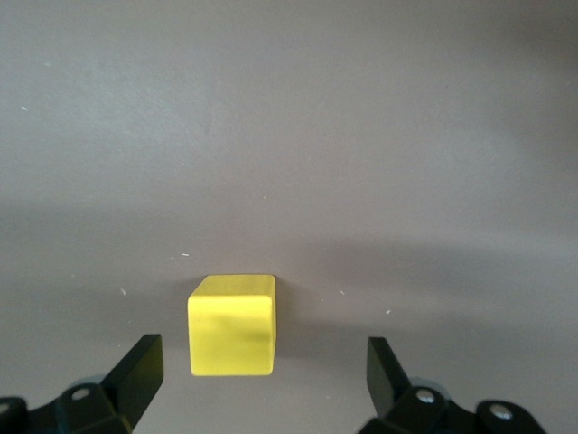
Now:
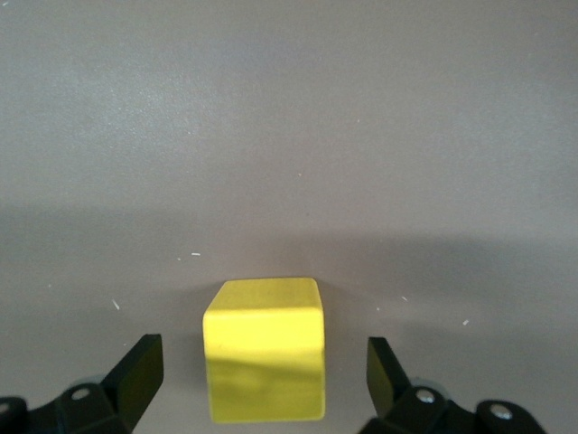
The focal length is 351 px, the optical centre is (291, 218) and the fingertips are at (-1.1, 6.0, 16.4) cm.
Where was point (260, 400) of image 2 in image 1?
[227, 360]
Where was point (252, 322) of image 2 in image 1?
[222, 304]
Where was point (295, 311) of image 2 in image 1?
[253, 297]
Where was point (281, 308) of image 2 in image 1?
[244, 295]
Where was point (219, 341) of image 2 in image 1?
[198, 317]
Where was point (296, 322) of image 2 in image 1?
[254, 305]
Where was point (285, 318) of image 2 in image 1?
[246, 303]
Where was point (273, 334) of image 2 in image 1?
[236, 314]
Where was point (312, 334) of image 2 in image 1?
[263, 314]
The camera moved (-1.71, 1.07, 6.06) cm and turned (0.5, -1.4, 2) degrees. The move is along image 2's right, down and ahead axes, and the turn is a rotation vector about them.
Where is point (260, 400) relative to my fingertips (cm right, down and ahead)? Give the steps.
Same point in image 1: (227, 360)
Lens distortion: small
Without the rotation = (227, 360) rotated by (-0.5, 1.4, -2) degrees = (241, 365)
Shift in y = 365 - 400 = -35 px
Pixels from centre = 365 - 218 = 147 px
Depth = (focal length * move down - pixels from centre * move ahead) / shift = (351 * 1.07 - 147 * 6.06) / (-35) = (375.57 - 890.82) / (-35) = -515.25 / (-35) = 14.7 cm
Right of the camera = (x - centre x) * depth / focal length = (260 - 291) * 14.7 / 351 = -1.3 cm
Down from the camera = (y - centre y) * depth / focal length = (400 - 218) * 14.7 / 351 = 7.6 cm
From the fingertips = (right, down, depth) - fingertips = (-1.3, 7.6, 14.7) - (-1.1, 6.0, 16.4) = (-0.2, 1.6, -1.7) cm
Between the fingers? maybe
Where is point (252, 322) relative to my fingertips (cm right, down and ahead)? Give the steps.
Same point in image 1: (222, 304)
Lens distortion: small
Without the rotation = (222, 304) rotated by (-0.5, 1.4, -2) degrees = (234, 309)
Shift in x = 234 - 252 = -18 px
Pixels from centre = 234 - 291 = -57 px
Depth = (focal length * move right - pixels from centre * move ahead) / shift = (351 * (-1.71) - (-57) * 6.06) / (-18) = (-600.21 - (-345.42)) / (-18) = -254.79 / (-18) = 14.2 cm
Right of the camera = (x - centre x) * depth / focal length = (252 - 291) * 14.2 / 351 = -1.6 cm
Down from the camera = (y - centre y) * depth / focal length = (322 - 218) * 14.2 / 351 = 4.2 cm
From the fingertips = (right, down, depth) - fingertips = (-1.6, 4.2, 14.2) - (-1.1, 6.0, 16.4) = (-0.5, -1.8, -2.2) cm
Between the fingers? no
